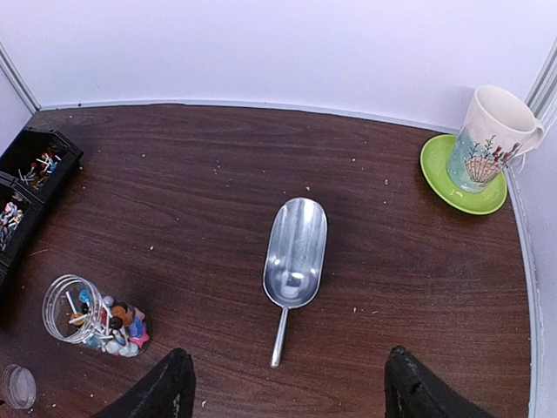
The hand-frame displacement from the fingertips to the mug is 25.0 cm right, 6.1 cm up and 22.0 cm forward.
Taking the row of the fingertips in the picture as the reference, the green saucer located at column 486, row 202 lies above it.
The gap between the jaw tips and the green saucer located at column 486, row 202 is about 40.4 cm.
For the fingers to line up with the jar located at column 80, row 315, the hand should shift 20.6 cm left.
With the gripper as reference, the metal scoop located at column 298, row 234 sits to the right.
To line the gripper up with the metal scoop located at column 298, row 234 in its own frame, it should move 1.4 cm right and 6.0 cm down.
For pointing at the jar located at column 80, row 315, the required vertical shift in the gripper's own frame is down.
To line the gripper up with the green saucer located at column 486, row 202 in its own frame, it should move 29.4 cm right and 5.1 cm down.
